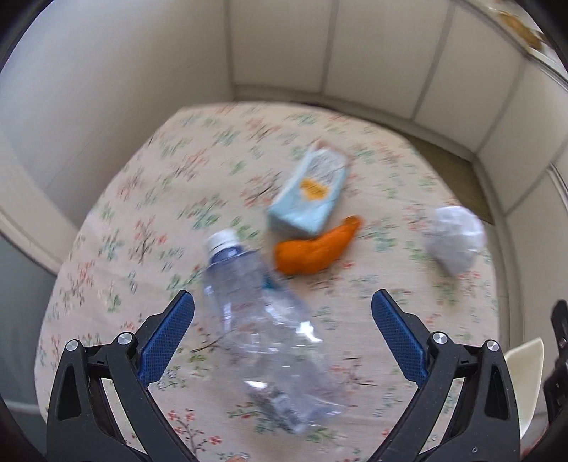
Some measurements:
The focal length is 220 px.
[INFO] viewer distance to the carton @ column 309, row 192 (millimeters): 210
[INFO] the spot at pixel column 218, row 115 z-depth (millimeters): 319
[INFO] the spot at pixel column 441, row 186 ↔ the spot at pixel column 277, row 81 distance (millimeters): 769
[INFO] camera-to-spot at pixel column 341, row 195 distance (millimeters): 247
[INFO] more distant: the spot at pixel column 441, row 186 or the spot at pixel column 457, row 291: spot at pixel column 441, row 186
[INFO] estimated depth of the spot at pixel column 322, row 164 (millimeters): 225
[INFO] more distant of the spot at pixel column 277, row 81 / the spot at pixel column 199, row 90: spot at pixel column 277, row 81
